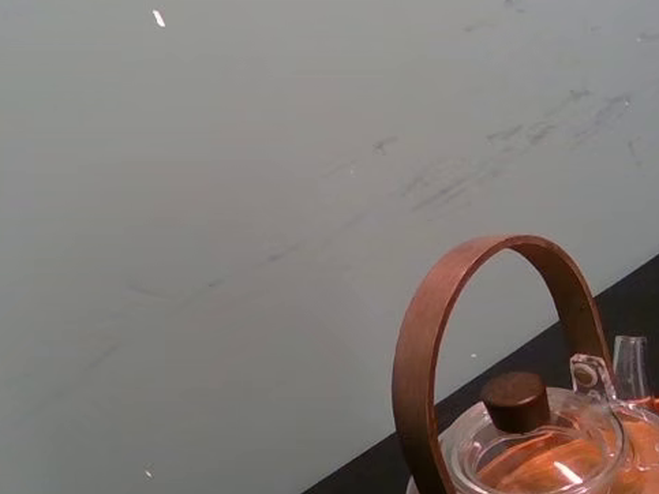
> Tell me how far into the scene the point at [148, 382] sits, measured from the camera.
0.354 metres
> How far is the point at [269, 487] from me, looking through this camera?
0.386 metres
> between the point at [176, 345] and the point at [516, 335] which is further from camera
the point at [516, 335]
